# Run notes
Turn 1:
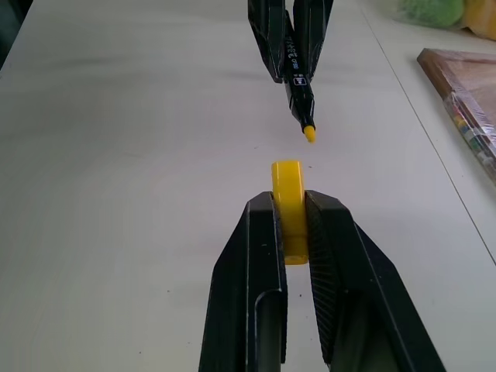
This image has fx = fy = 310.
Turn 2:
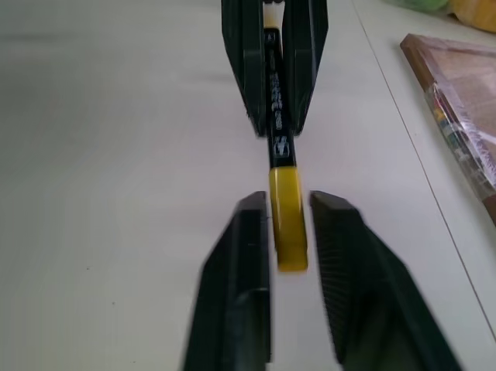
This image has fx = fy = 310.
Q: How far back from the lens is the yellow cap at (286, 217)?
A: I'd estimate 93 mm.
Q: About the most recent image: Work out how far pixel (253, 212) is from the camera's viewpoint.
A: Roughly 80 mm from the viewpoint.
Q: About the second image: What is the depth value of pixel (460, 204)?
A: Maybe 272 mm.
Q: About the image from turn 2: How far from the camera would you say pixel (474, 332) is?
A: 218 mm, roughly.
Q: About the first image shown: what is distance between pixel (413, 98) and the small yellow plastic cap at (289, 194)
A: That's roughly 329 mm.
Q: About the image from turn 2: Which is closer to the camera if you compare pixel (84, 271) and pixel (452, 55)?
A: The nearer one is pixel (84, 271).
